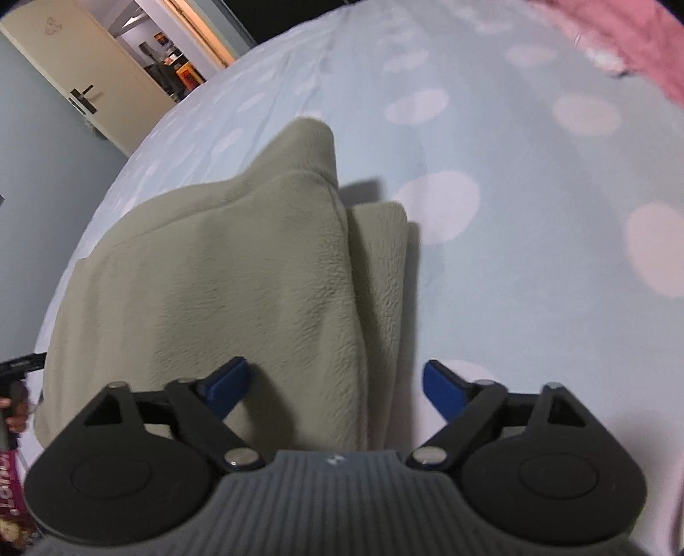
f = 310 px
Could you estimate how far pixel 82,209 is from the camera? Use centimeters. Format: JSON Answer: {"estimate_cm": 156.0}
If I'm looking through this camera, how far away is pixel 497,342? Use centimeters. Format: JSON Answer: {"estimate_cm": 16.9}
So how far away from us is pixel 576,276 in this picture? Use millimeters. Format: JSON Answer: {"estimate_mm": 160}
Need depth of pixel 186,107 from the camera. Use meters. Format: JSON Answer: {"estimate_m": 1.011}
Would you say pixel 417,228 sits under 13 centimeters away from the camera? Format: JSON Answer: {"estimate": false}
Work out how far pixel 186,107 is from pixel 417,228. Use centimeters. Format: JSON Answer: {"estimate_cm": 121.4}
